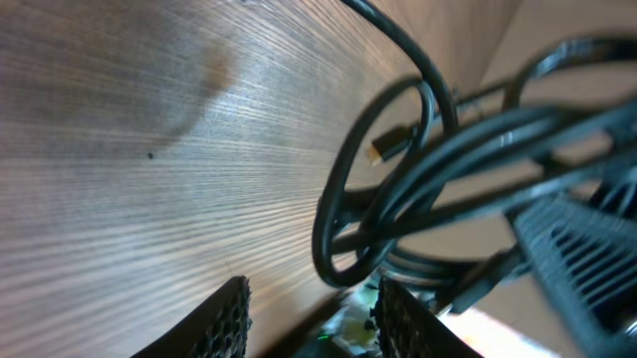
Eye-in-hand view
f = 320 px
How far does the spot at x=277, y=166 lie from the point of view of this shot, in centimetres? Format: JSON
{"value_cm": 22.9}
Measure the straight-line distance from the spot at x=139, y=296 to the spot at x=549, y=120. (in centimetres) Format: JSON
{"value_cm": 20.8}
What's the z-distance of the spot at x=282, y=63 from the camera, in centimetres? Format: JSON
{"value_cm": 18.5}
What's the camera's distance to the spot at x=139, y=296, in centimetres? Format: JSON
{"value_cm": 17.6}
